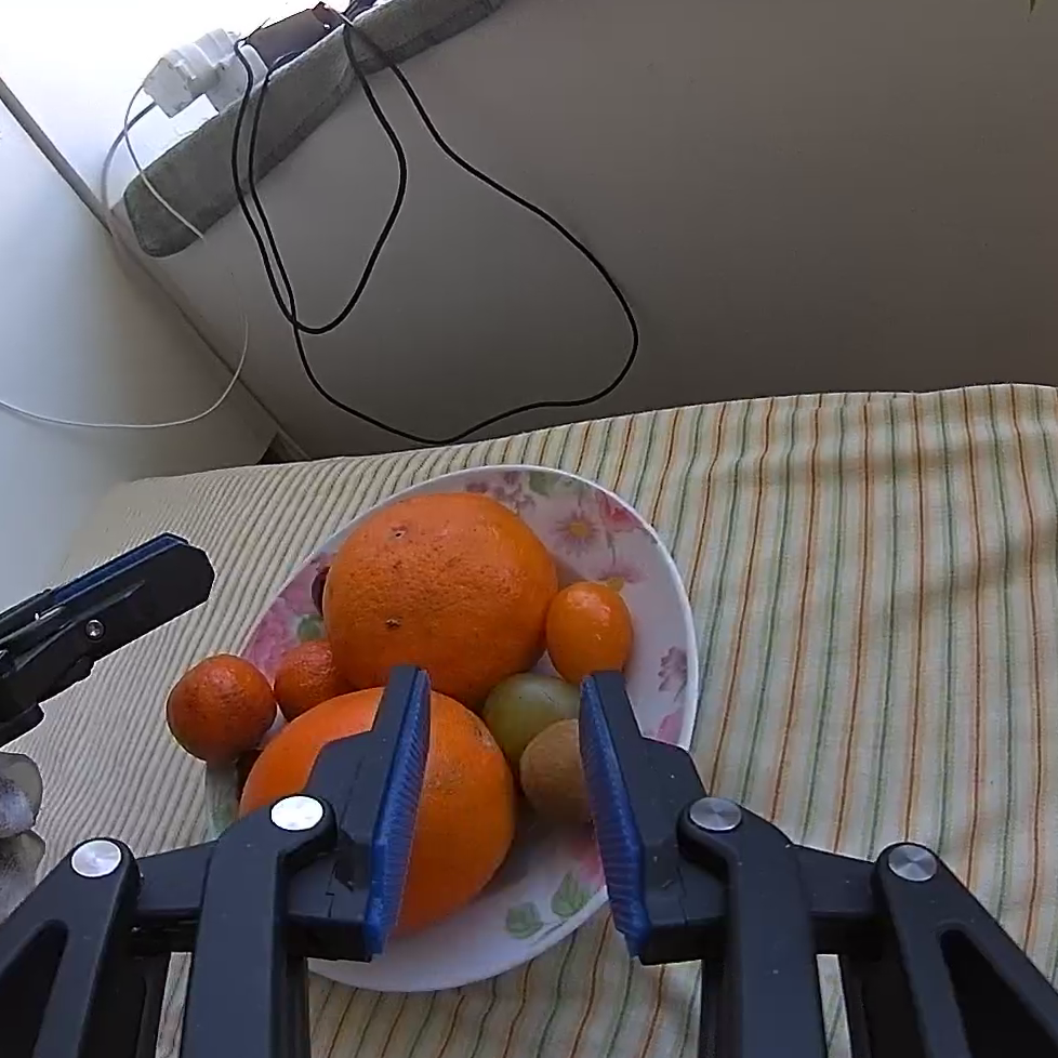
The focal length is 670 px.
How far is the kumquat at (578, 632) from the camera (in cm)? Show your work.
Physical size ≈ 2.5 cm
Edge pixels: (544, 642), (632, 618)
Size in the image = sqrt((632 - 544)^2 + (642 - 618)^2) = 91 px
Distance = focal length * physical size / size in the image = 670 * 2.5 / 91 = 18.4 cm
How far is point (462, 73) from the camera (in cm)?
32.8
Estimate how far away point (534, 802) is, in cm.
15.5
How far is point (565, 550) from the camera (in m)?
0.214
